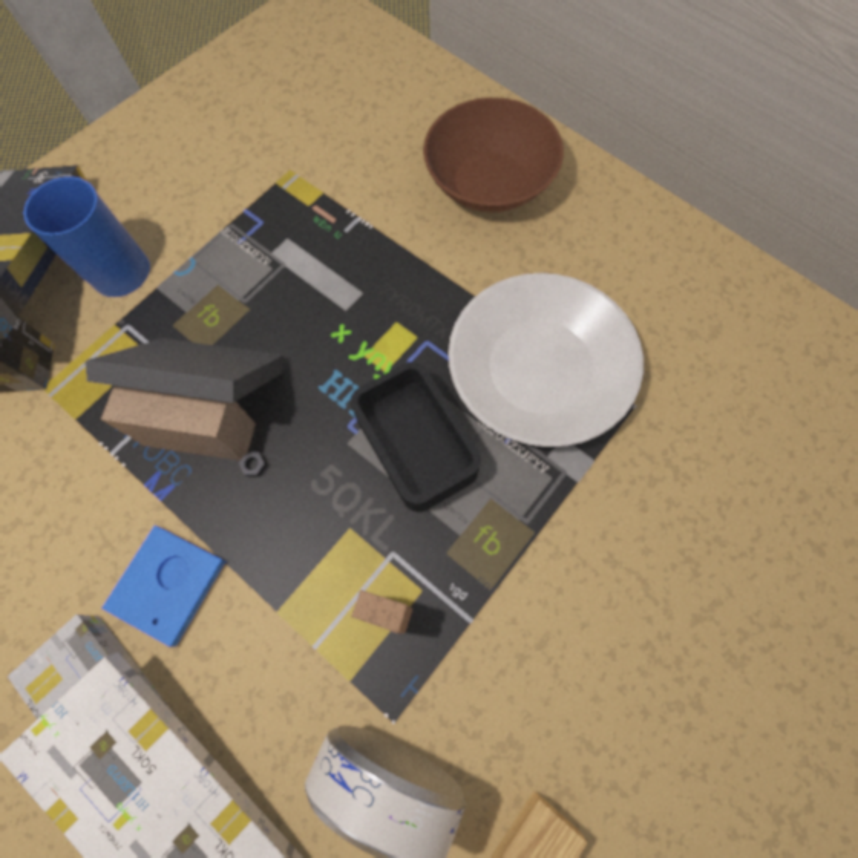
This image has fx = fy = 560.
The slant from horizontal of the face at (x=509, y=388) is 1°.
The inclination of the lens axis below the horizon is 70°.
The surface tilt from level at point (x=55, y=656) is 0°.
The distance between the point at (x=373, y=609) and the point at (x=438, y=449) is 0.131 metres.
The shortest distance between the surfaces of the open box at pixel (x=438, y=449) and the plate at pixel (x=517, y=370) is 0.012 metres.
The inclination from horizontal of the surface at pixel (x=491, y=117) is 60°.
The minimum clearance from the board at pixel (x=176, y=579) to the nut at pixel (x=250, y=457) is 0.059 metres.
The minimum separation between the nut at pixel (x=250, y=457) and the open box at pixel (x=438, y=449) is 0.075 metres.
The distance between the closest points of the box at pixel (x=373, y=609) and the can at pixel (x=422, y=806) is 0.059 metres.
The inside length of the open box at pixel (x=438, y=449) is 0.086 metres.
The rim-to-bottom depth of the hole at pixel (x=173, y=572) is 0.005 metres.
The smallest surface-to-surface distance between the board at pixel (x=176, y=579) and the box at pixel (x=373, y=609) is 0.107 metres.
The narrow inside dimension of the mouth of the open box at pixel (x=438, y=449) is 0.050 metres.
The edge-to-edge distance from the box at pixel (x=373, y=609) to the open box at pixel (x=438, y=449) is 0.064 metres.
